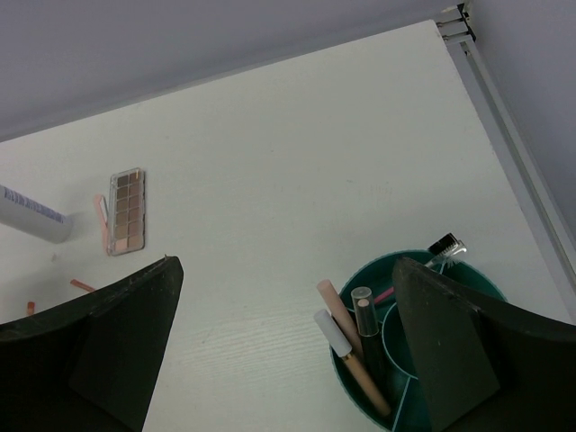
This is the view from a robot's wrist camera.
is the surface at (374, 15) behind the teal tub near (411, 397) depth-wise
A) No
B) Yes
B) Yes
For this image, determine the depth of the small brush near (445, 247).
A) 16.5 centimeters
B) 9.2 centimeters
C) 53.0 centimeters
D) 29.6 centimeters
D) 29.6 centimeters
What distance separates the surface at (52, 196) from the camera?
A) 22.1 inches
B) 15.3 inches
A) 22.1 inches
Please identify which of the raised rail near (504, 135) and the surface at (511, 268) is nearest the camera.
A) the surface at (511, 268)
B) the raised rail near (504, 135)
A) the surface at (511, 268)
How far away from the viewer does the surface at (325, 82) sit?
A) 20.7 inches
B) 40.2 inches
A) 20.7 inches
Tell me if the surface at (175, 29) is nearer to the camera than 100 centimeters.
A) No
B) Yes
B) Yes
